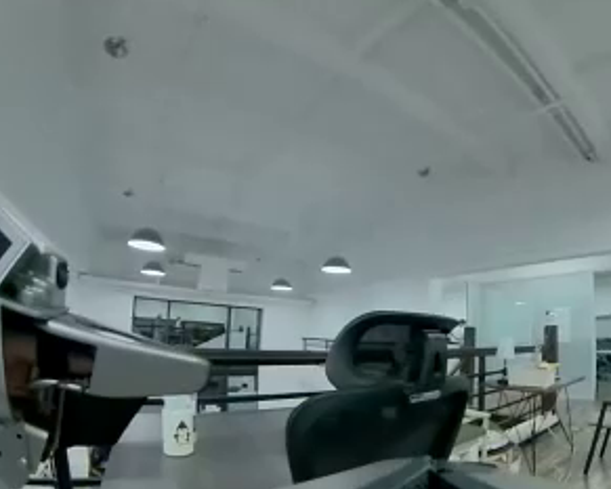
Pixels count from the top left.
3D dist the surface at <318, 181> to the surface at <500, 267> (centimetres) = 296
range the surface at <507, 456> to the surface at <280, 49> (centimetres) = 367
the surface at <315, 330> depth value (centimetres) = 561
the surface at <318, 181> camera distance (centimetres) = 491
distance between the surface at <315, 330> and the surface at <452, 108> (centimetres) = 418
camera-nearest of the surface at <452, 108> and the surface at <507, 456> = surface at <507, 456>
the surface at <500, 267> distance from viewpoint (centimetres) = 374
